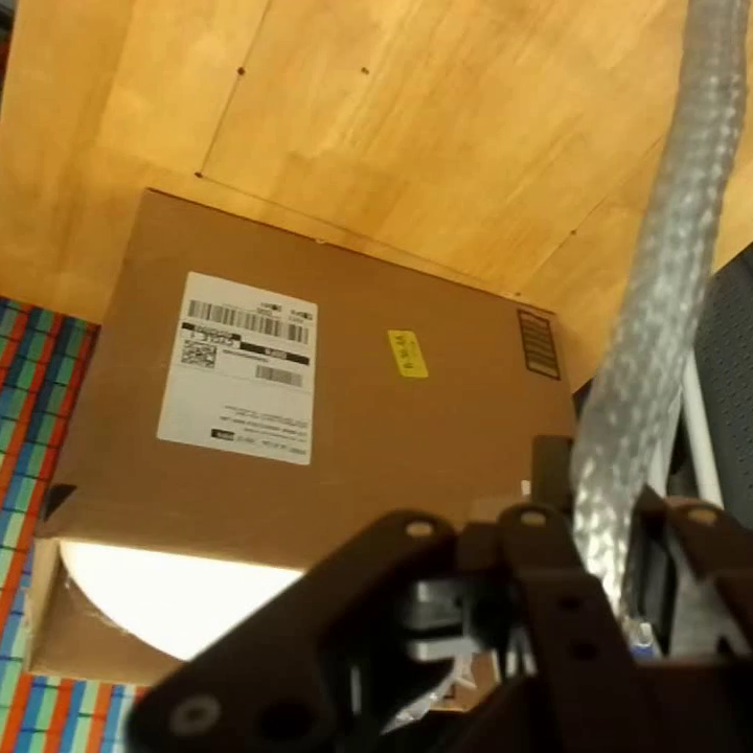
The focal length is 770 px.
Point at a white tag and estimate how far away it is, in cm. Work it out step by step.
Position in the image: (235, 409)
Opposite edges: (172, 355), (313, 380)
Size in the image = √((313 − 172)² + (380 − 355)²) = 143 px
True size ≈ 10.1 cm
Depth = focal length × true size ÷ size in the image = 770 × 10.1 ÷ 143 = 54.4 cm
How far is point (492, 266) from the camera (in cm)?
71.4
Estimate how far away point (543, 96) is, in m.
0.575
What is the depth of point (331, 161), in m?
0.615
